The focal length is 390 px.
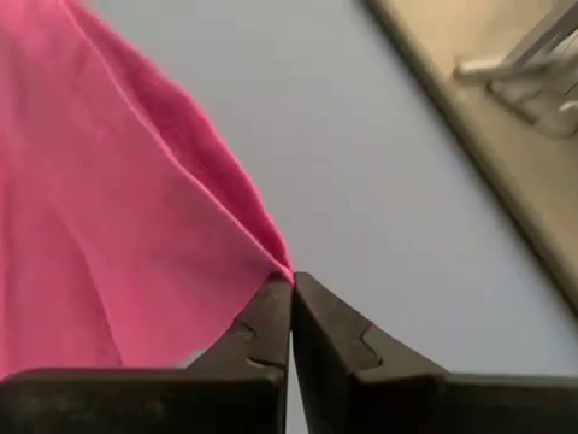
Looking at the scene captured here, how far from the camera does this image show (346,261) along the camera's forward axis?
35.4 centimetres

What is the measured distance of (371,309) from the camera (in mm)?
341

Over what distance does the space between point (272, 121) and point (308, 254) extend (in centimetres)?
14.2

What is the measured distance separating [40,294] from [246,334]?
0.252 metres

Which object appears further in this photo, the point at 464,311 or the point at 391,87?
the point at 391,87

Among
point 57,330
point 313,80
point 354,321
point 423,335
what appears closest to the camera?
point 354,321

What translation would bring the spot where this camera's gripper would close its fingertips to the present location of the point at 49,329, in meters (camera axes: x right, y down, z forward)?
(-0.162, 0.057, 0.140)

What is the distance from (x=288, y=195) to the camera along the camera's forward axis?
0.363m

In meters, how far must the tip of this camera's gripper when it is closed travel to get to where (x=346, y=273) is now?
0.246

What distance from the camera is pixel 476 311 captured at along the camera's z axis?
37.6cm

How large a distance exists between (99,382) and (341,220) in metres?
0.344

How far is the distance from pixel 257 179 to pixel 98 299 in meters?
0.168

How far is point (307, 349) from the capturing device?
3.34 inches

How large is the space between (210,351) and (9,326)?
254 millimetres

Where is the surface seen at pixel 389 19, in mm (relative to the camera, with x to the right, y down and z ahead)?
(128, -253, 516)

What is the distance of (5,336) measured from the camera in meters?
0.239

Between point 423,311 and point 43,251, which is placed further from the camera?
point 423,311

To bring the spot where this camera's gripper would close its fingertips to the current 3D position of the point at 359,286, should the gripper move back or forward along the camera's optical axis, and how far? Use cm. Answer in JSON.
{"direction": "forward", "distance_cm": 23.7}

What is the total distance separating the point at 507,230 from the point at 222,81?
1.108 feet

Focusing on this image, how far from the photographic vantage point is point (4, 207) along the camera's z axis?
27.3cm

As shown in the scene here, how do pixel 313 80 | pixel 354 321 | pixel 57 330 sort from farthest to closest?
1. pixel 313 80
2. pixel 57 330
3. pixel 354 321

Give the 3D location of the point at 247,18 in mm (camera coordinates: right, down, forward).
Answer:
(-48, -227, 447)

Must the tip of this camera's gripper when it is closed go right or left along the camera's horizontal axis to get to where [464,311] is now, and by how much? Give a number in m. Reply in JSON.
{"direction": "right", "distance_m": 0.158}

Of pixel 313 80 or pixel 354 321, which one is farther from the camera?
pixel 313 80

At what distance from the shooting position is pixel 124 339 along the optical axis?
259mm

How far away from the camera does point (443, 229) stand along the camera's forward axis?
0.407 meters

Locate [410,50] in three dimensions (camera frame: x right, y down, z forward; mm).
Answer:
(150, -209, 504)
